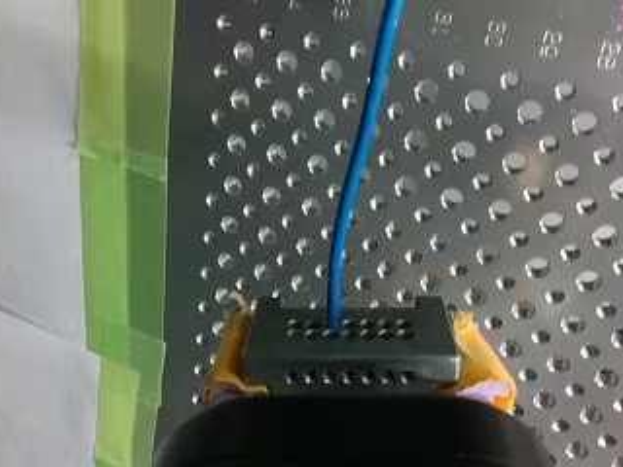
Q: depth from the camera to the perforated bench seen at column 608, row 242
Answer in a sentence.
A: The perforated bench seen at column 608, row 242 sits about 223 mm away.
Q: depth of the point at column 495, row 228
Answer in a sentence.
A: The point at column 495, row 228 sits about 238 mm away.
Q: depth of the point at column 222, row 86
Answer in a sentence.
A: The point at column 222, row 86 sits about 263 mm away.
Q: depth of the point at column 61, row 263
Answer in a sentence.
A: The point at column 61, row 263 sits about 334 mm away.
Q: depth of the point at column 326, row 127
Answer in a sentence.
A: The point at column 326, row 127 sits about 252 mm away.
